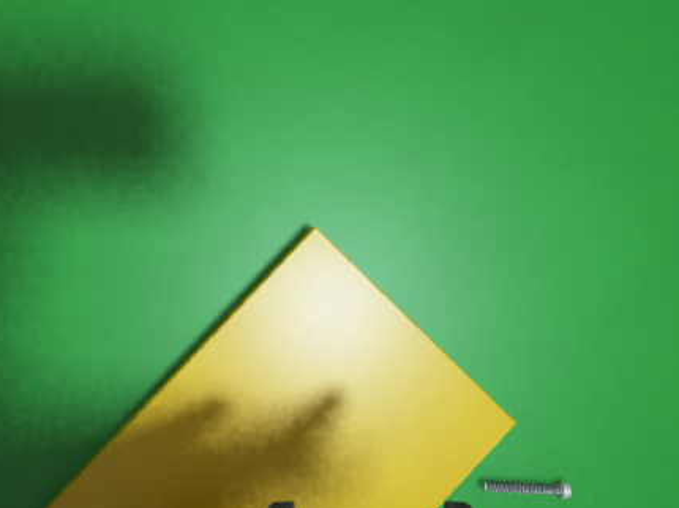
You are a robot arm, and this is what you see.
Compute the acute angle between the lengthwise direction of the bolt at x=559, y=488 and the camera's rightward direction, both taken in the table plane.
6°.

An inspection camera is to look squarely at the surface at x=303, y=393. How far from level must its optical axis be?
90°.

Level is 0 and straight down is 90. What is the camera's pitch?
80°.

